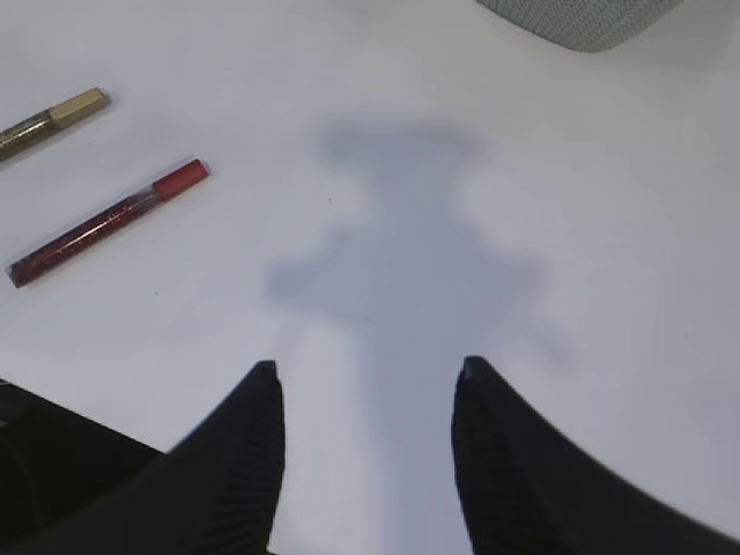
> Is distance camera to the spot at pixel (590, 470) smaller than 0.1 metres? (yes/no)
yes
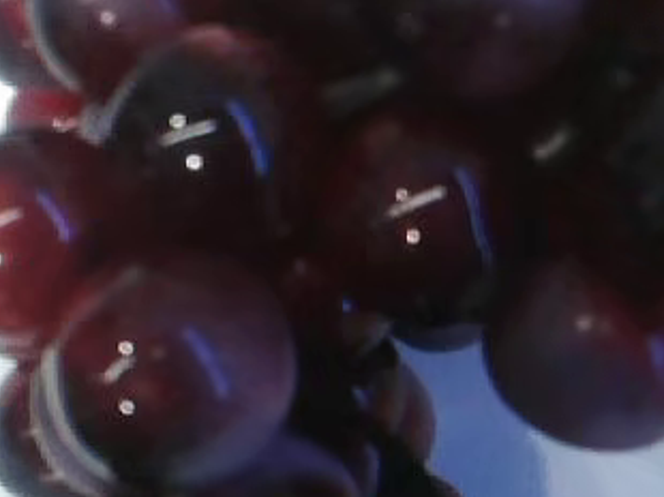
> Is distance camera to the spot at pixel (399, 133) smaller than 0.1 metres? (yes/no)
yes
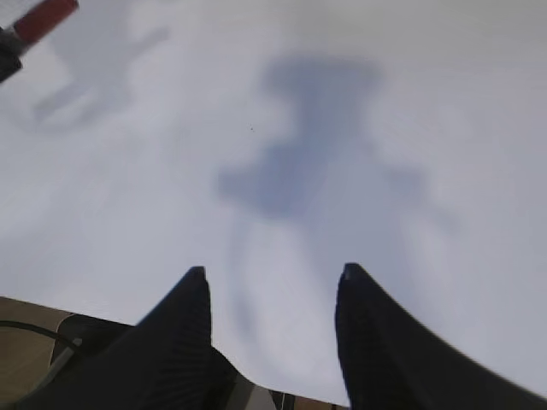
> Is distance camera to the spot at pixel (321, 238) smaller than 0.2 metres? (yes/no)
no
